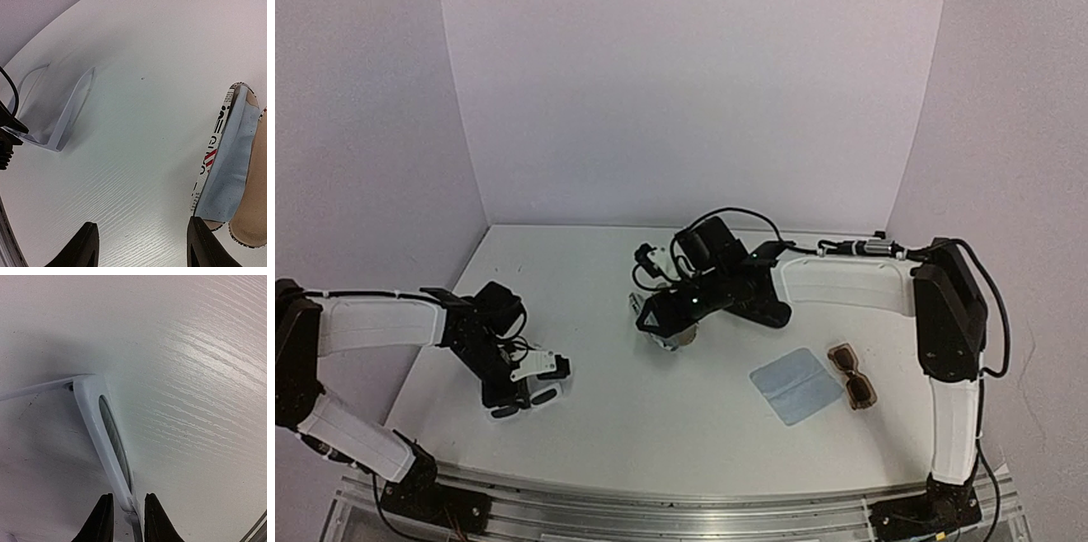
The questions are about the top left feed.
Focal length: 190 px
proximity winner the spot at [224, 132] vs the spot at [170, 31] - the spot at [224, 132]
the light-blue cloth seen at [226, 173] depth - 18.1 centimeters
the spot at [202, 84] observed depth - 23.8 centimeters
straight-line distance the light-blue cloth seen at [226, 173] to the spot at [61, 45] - 38.2 centimeters
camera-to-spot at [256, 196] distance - 16.1 centimeters
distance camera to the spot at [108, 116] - 26.6 centimeters
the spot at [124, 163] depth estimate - 23.8 centimeters
